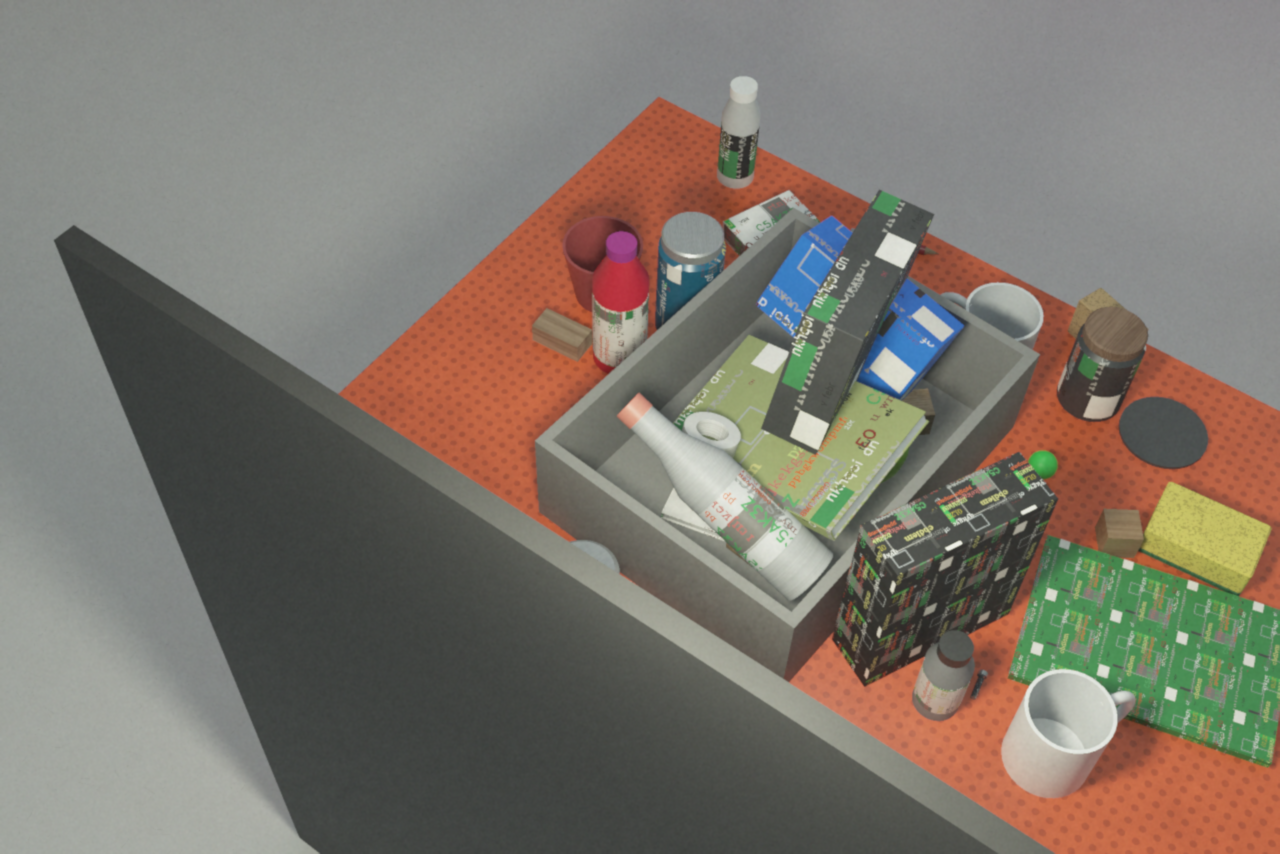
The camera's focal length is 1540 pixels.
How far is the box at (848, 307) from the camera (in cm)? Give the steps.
True span ~ 25.0 cm
Edge pixels: (784, 439), (901, 200)
Span in pixels = sqrt((901 - 784)**2 + (439 - 200)**2) = 266 px
Distance from the camera = focal length * true span / span in pixels = 1540 * 25.0 / 266 = 144.7 cm
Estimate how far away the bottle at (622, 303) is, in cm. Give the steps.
True span ~ 5.6 cm
Edge pixels: (592, 303), (648, 303)
Span in pixels = 648 - 592 = 56 px
Distance from the camera = focal length * true span / span in pixels = 1540 * 5.6 / 56 = 154.0 cm
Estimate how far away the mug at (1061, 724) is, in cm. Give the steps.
True span ~ 11.5 cm
Edge pixels: (1021, 787), (1092, 678)
Span in pixels = sqrt((1092 - 1021)**2 + (787 - 678)**2) = 130 px
Distance from the camera = focal length * true span / span in pixels = 1540 * 11.5 / 130 = 136.2 cm
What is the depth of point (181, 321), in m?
1.126
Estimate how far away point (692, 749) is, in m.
1.076
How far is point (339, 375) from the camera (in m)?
2.616
